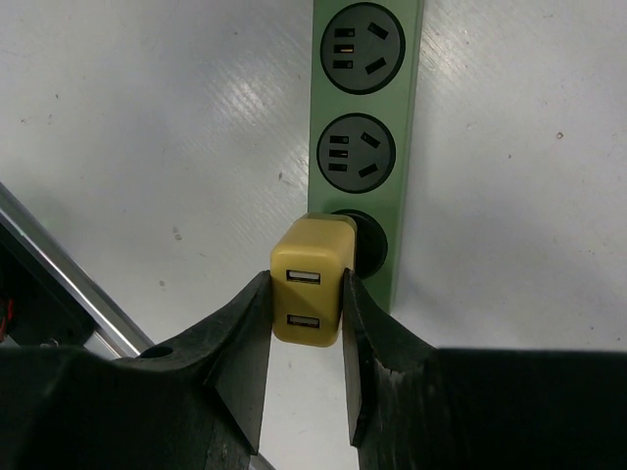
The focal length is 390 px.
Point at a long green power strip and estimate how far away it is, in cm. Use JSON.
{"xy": [366, 41], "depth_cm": 15.9}
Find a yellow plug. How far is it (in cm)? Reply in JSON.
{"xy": [310, 258], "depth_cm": 13.2}
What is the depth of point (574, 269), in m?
0.193
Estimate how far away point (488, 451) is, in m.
0.029
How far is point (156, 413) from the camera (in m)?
0.049
